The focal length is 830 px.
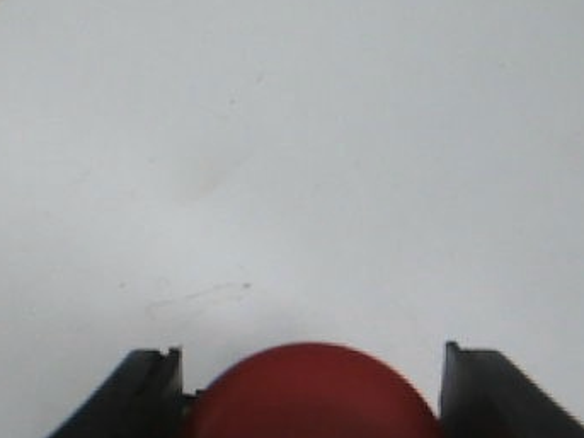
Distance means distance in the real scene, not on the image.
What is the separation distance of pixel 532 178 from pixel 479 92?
0.086 feet

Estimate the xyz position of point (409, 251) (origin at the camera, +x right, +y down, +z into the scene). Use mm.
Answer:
(29, 8, 206)

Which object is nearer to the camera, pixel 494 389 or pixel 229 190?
pixel 494 389

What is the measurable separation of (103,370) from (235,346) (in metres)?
0.030

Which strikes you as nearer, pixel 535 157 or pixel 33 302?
pixel 33 302

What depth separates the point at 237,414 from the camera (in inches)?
4.21

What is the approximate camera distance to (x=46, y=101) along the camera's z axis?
0.204 metres

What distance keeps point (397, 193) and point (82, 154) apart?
0.078 meters

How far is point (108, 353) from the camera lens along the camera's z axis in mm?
192

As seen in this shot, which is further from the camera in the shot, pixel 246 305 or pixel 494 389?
pixel 246 305

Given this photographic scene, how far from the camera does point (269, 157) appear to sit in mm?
208

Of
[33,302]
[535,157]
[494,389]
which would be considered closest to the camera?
[494,389]

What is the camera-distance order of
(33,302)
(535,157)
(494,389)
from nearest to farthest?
(494,389) < (33,302) < (535,157)

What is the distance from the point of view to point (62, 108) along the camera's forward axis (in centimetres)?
20.4

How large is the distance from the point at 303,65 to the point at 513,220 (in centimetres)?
6.7

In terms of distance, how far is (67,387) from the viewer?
0.189 meters

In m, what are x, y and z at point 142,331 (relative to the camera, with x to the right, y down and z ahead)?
(-0.035, 0.026, 0.194)

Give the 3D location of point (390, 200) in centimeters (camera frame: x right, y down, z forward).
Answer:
(2.5, -0.5, 20.9)

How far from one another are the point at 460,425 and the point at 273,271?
94 millimetres

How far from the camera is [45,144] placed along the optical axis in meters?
0.202

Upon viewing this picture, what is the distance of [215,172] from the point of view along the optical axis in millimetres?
205

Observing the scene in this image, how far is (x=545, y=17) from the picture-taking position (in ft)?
0.742
